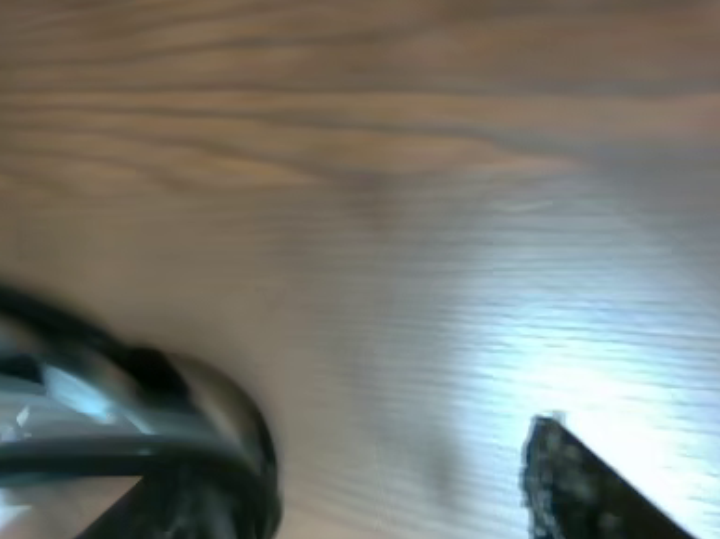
Q: Depth of the spot at pixel column 84, row 355 from the viewer in cm?
A: 37.6 centimetres.
Q: Along the viewing direction, how far away is the spot at pixel column 92, row 259 in cm?
A: 34.7 centimetres.
Q: What is the direct line distance between the spot at pixel column 84, row 355 and the spot at pixel column 133, row 303 in cm?
A: 6.6 centimetres.
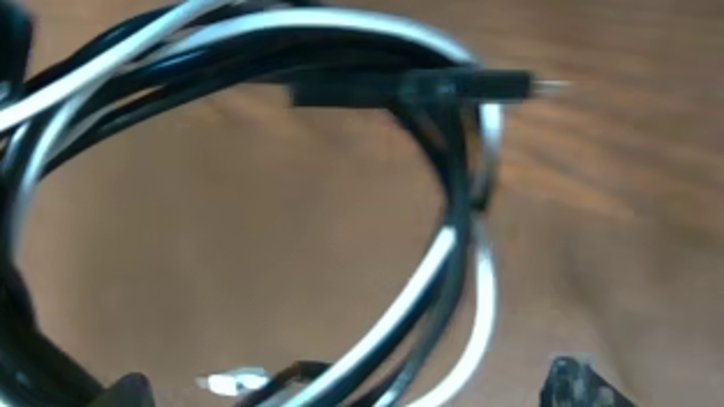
Q: Depth of the spot at pixel column 512, row 239 from the viewer in cm?
A: 34.0 centimetres.
Q: Along the viewing direction, how far away is the spot at pixel column 329, row 350 in cm?
A: 38.3 centimetres.
Q: What is the direct line distance between the spot at pixel column 646, row 343 and the spot at pixel column 512, row 239 in cm?
A: 7.2 centimetres.
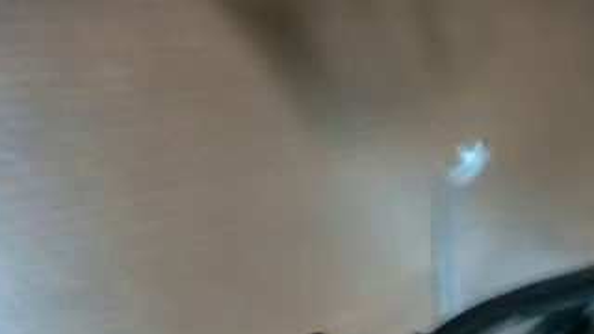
Q: Depth of the spot at pixel column 310, row 154 from the viewer in cm?
A: 22.4 centimetres.
Q: Along the viewing direction, how far away is the spot at pixel column 19, row 132 in cm?
A: 15.2 centimetres.
Q: What is the direct line distance between the spot at pixel column 238, row 192 and the spot at pixel column 387, row 151 in cm?
A: 7.6 centimetres.
